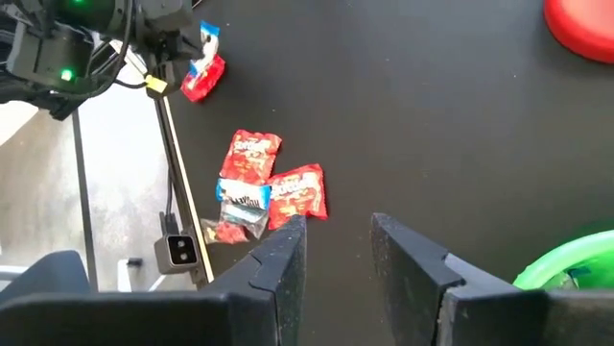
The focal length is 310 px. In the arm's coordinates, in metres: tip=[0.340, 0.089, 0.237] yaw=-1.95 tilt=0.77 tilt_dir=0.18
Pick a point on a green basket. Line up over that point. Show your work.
Green basket: pixel (566, 262)
Where the gripper would land: (431, 248)
Error right in the picture ≈ 0.085 m
Error up in the picture ≈ -0.013 m
Picture right, in the arm's axes = (cos(yaw), sin(yaw)) = (cos(-1.95), sin(-1.95)) = (-0.370, -0.929)
Picture up, in the arm's axes = (-sin(yaw), cos(yaw)) = (0.929, -0.370)
Move = error right × picture right + error up × picture up = 0.085 × (-0.370, -0.929) + (-0.013) × (0.929, -0.370) = (-0.044, -0.074) m
Target = tip + move = (0.340, 0.089) + (-0.044, -0.074) = (0.296, 0.015) m
Distance to move = √((-0.044)² + (-0.074)²) = 0.086 m
Lined up already (within 0.02 m)? 0.086 ≥ 0.02, so no
